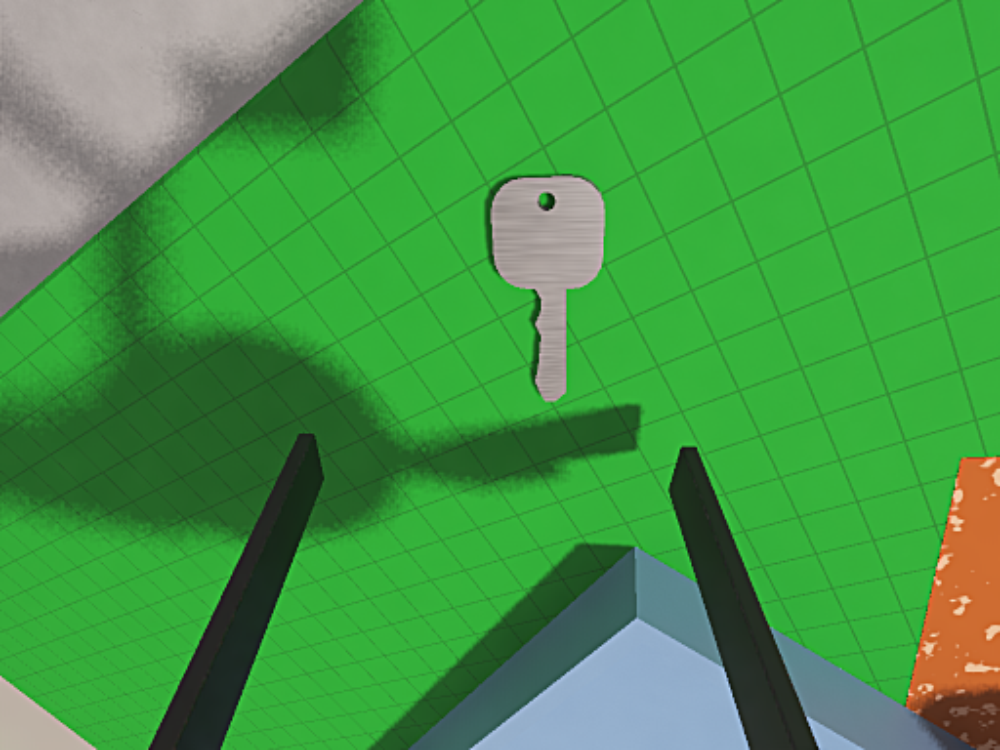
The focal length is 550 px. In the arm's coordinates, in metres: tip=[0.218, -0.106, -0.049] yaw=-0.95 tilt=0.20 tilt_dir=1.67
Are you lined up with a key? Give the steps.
Key: at (549, 254)
Spot straight below the gripper: (514, 407)
Gap right in the picture ≈ 0.008 m
Gap up in the picture ≈ 0.045 m
Picture right, in the arm's axes = (cos(yaw), sin(yaw)) = (cos(-0.95), sin(-0.95)) = (0.582, -0.813)
Picture up, in the arm's axes = (-sin(yaw), cos(yaw)) = (0.813, 0.582)
Move = gap right × picture right + gap up × picture up = 0.008 × (0.582, -0.813) + 0.045 × (0.813, 0.582) = (0.041, 0.020) m
Target = tip + move = (0.218, -0.106) + (0.041, 0.020) = (0.259, -0.086) m
Distance to move = √(0.041² + 0.020²) = 0.046 m
Lined up (within 0.02 m)? 0.046 ≥ 0.02, so no
